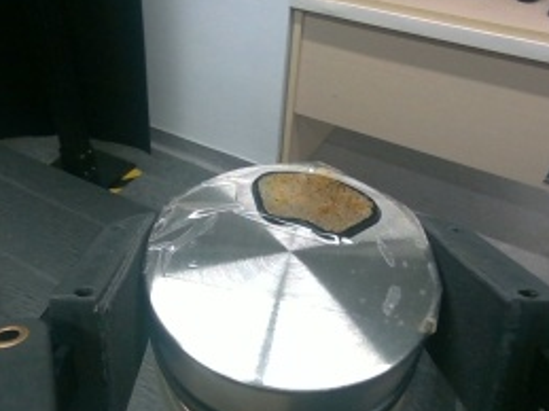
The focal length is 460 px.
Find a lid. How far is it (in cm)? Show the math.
Location: (293, 276)
Endpoints: (153, 311), (439, 292)
Size in the image = sqrt((439 - 153)^2 + (311 - 292)^2) = 287 px
Physical size ≈ 5.4 cm
Depth = focal length * physical size / size in the image = 460 * 5.4 / 287 = 8.7 cm
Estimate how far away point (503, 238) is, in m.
1.693
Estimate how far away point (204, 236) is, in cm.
9.5
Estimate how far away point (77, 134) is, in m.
1.652
